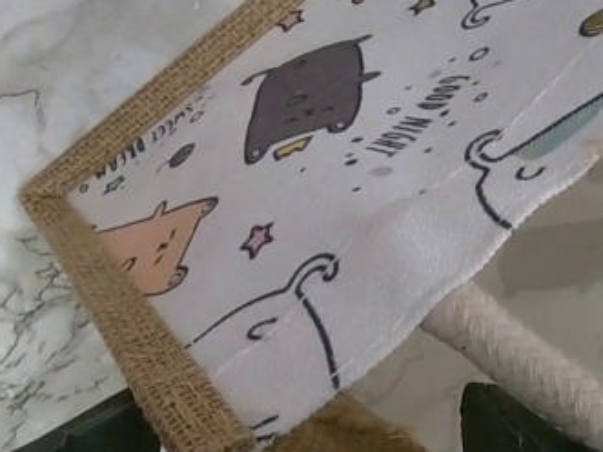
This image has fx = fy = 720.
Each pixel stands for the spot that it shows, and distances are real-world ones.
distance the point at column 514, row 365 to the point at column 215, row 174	8 cm
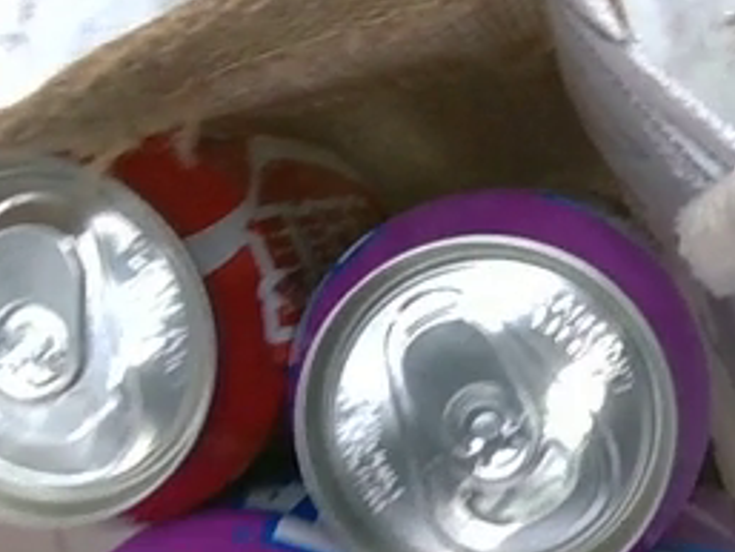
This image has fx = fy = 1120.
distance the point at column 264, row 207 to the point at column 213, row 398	3 cm
